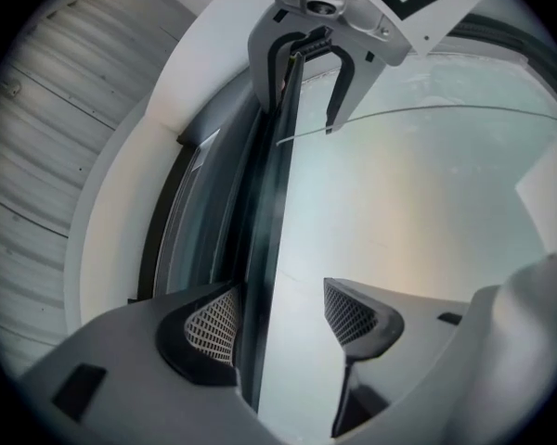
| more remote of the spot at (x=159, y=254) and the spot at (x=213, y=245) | The spot at (x=159, y=254) |
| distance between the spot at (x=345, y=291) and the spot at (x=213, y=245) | 87 millimetres |
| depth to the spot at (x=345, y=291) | 68 millimetres |
